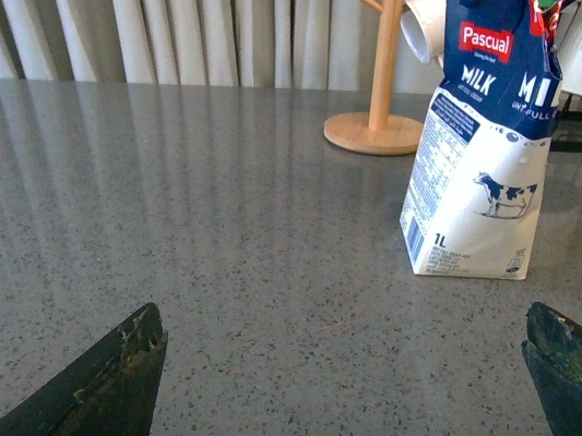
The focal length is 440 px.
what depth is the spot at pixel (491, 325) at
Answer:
0.252 metres
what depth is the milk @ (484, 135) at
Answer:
0.232 metres
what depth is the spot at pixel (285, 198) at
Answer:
0.386 metres
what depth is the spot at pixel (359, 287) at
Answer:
0.279 metres
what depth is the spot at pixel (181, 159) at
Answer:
0.456 metres
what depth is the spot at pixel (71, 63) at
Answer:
0.730 metres
